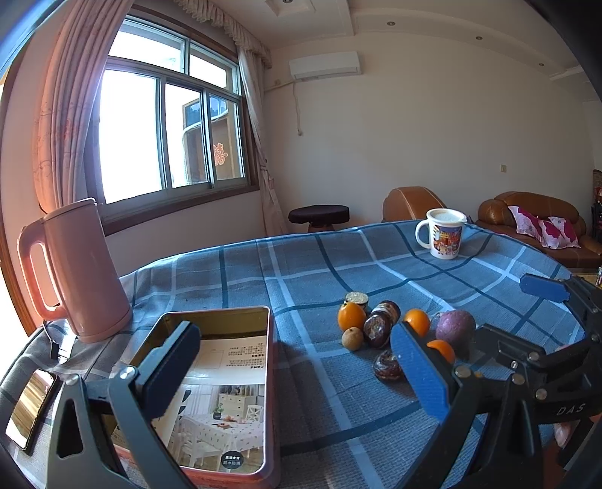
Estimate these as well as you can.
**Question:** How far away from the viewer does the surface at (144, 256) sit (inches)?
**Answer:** Around 42.7 in.

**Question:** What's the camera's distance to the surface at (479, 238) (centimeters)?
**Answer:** Around 42.0 cm.

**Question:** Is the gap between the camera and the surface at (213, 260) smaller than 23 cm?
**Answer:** Nope.

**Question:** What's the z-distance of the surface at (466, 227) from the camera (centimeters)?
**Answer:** Around 47.5 cm.

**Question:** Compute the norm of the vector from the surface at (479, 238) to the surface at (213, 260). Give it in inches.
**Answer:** Around 24.0 in.

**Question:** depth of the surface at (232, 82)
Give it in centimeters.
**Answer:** Around 192.0 cm.

